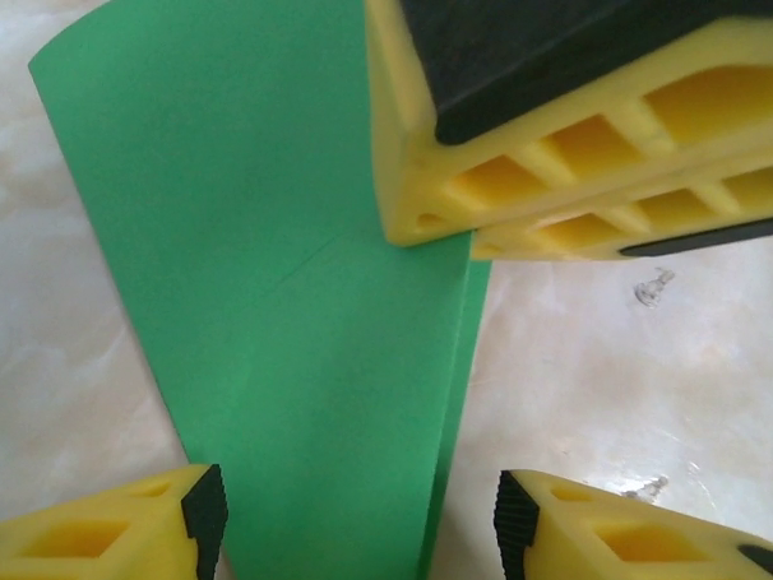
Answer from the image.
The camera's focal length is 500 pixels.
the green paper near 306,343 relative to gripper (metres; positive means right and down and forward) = [-0.011, -0.020, 0.022]
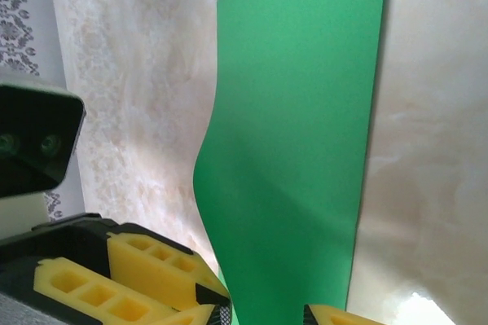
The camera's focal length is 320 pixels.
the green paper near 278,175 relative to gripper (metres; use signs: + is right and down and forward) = [0.007, -0.021, 0.062]
